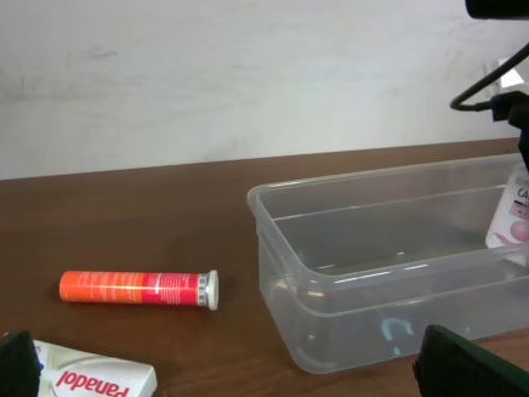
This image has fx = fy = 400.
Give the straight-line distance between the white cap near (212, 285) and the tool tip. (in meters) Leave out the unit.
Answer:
0.242
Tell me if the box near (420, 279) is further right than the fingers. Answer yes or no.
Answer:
yes
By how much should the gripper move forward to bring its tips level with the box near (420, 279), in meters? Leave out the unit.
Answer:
0.139
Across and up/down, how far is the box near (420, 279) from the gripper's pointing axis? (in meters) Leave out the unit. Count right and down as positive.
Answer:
(0.123, 0.081)
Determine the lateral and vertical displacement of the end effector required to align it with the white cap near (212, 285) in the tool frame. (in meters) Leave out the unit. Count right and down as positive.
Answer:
(-0.016, 0.133)
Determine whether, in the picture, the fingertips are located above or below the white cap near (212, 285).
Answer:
below
